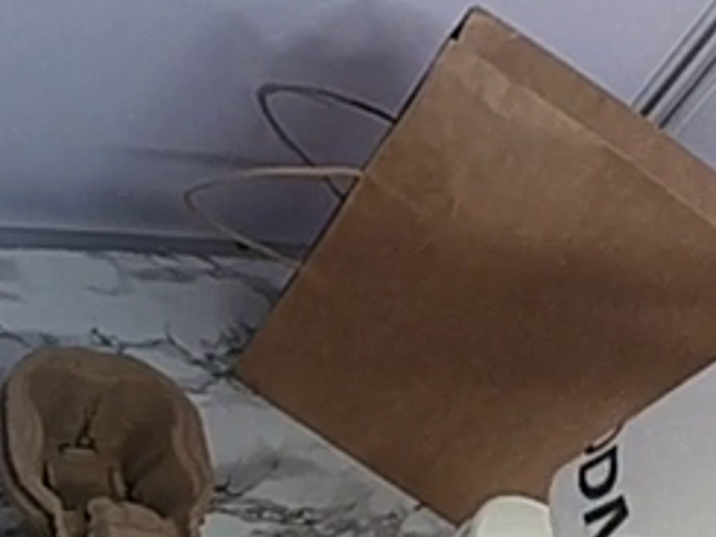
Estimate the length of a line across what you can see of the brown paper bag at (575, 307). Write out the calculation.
Real size ≈ 27.4 cm
Opposite edges: (440, 511), (682, 149)
Size in pixels = √((682 − 440)² + (511 − 149)²) = 435 px
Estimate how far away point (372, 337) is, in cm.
57.6
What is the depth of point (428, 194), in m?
0.522
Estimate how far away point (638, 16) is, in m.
0.758
